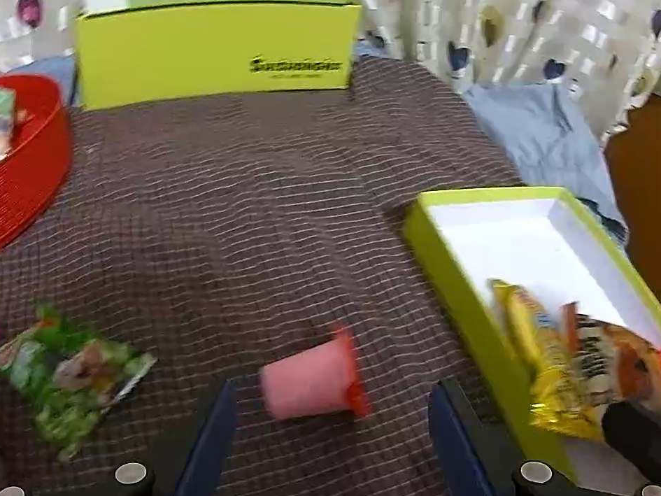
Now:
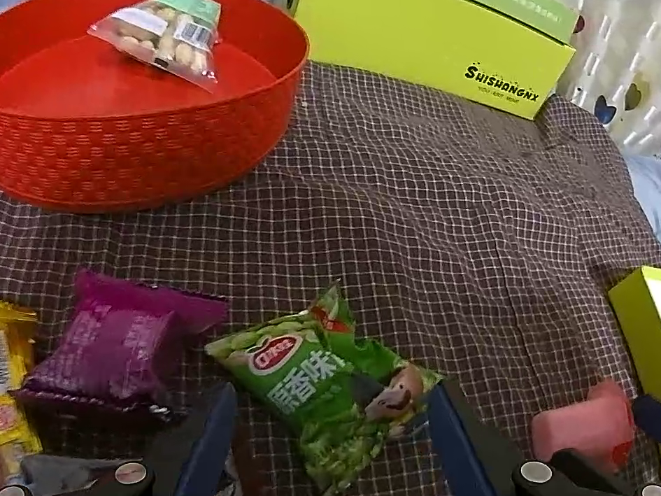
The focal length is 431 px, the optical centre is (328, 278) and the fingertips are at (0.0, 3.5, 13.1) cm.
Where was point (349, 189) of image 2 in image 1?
[103, 213]
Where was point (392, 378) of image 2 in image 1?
[78, 354]
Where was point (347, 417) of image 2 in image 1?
[50, 389]
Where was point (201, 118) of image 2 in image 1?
out of view
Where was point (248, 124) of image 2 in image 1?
[3, 189]
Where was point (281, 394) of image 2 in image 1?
[14, 382]
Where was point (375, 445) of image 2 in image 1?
[90, 412]
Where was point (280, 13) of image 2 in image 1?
[52, 82]
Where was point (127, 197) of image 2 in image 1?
out of view
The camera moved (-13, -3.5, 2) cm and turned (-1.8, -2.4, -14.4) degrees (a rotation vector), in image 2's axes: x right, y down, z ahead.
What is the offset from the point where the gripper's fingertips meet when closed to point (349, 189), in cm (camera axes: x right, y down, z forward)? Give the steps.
Match in image 1: (103, 213)
Lens distortion: too large to triangulate
Depth ≈ 22.9 cm
Right of the camera = (x - centre x) · depth / focal length = (349 - 328) · 22.9 / 431 = 1.1 cm
Down from the camera = (y - centre y) · depth / focal length = (189 - 278) · 22.9 / 431 = -4.7 cm
From the fingertips = (right, down, depth) - fingertips = (1.1, -4.7, 22.9) - (0.0, 3.5, 13.1) = (1.1, -8.2, 9.8) cm
Is that point where the fingertips would close? no
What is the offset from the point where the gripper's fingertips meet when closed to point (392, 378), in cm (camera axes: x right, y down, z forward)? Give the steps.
Match in image 1: (78, 354)
Lens distortion: too large to triangulate
Depth ≈ 14.9 cm
Right of the camera = (x - centre x) · depth / focal length = (392 - 328) · 14.9 / 431 = 2.2 cm
Down from the camera = (y - centre y) · depth / focal length = (378 - 278) · 14.9 / 431 = 3.5 cm
From the fingertips = (right, down, depth) - fingertips = (2.2, 3.5, 14.9) - (0.0, 3.5, 13.1) = (2.2, 0.0, 1.8) cm
Is that point where the fingertips would close? no
